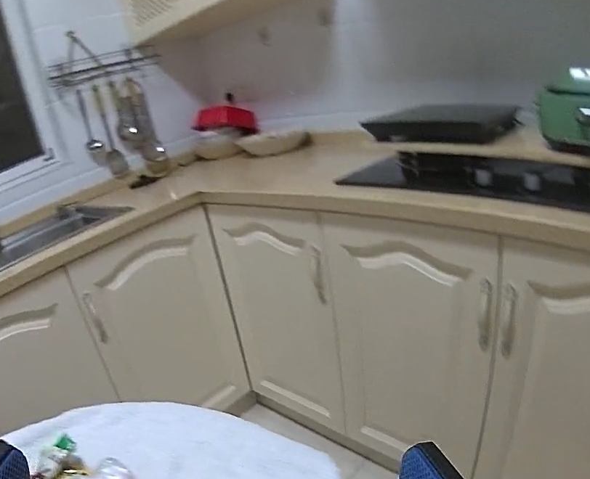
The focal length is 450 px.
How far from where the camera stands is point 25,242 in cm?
109.0

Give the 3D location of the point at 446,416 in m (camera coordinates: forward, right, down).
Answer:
(0.874, 0.340, 0.362)

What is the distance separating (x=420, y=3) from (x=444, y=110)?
389 mm

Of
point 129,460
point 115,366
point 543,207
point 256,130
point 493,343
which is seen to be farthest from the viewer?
point 256,130

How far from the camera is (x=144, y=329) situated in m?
1.065

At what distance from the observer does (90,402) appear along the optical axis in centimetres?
96.4

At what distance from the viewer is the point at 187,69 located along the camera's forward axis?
5.528 feet

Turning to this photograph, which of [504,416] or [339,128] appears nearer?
[504,416]

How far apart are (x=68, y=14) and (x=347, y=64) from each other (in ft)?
3.239

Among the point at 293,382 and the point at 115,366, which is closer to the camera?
the point at 115,366

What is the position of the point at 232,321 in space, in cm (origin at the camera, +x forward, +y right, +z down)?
(127.8, -18.2, 23.7)

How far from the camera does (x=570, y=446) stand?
0.669 metres

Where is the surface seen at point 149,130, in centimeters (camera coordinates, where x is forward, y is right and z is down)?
(157.3, -52.1, -41.9)

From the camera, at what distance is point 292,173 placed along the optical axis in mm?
1123

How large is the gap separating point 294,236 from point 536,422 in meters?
0.641

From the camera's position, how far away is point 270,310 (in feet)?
3.800

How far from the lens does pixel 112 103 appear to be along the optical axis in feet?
4.874

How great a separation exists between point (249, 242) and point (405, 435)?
1.989 ft

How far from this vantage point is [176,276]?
1.123m

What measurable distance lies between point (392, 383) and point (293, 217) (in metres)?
0.428

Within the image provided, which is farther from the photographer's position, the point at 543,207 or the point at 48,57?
the point at 48,57

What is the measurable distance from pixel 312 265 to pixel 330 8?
84.5 cm

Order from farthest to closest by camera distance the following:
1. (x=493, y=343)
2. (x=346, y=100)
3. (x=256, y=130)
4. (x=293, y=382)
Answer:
(x=256, y=130)
(x=346, y=100)
(x=293, y=382)
(x=493, y=343)
